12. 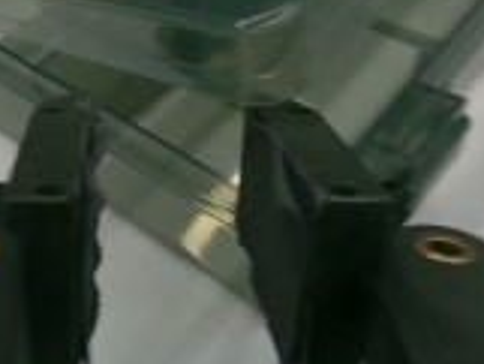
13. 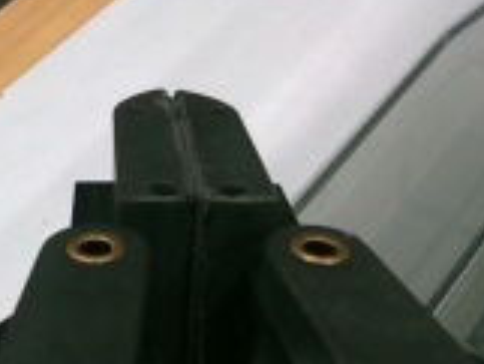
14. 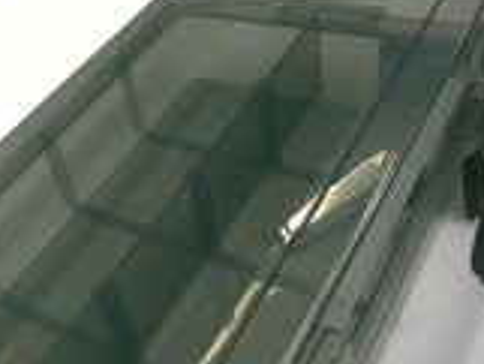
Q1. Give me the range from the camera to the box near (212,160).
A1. 21.2 centimetres

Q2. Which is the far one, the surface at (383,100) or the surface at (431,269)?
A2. the surface at (431,269)

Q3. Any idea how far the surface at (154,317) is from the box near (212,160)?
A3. 5.3 centimetres

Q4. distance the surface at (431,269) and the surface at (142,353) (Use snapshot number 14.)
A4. 9.4 centimetres

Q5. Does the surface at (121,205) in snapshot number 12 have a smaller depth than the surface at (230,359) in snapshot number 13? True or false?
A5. false

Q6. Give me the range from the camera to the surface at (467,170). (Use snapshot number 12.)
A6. 16.8 centimetres

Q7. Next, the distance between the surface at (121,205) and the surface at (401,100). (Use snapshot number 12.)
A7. 6.7 centimetres

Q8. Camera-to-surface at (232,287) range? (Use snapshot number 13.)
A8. 9.0 centimetres

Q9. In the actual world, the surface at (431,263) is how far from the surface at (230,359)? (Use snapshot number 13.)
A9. 16.9 centimetres

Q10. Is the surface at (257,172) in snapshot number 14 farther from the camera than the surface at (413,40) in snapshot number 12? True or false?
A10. true

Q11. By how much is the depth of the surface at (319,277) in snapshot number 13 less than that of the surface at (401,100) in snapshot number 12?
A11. 5.0 centimetres

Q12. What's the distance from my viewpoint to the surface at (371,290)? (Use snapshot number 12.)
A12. 8.3 centimetres

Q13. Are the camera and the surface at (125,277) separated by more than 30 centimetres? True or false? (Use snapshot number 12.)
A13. false

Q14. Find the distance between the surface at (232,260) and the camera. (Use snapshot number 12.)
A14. 14.1 centimetres

